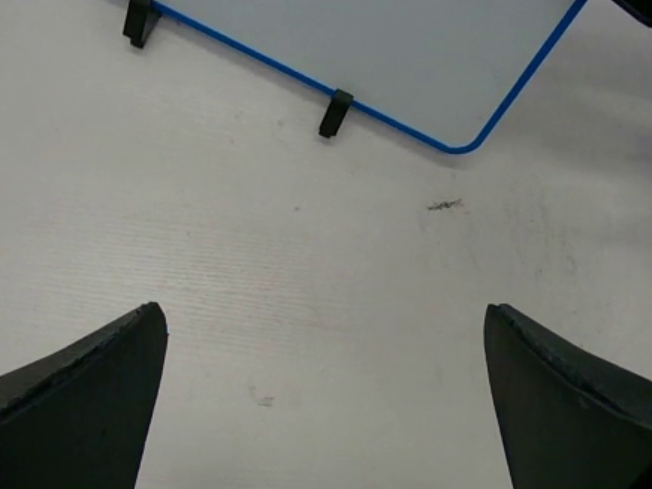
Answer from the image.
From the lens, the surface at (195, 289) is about 39.1 cm away.
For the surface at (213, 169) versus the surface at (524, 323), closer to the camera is the surface at (524, 323).
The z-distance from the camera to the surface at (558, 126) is 47.0 cm.
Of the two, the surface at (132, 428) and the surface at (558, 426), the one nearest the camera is the surface at (558, 426).
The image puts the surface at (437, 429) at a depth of 39.9 cm.
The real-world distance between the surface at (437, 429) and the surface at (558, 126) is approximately 25.9 cm.
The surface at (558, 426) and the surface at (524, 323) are 3.0 cm apart.
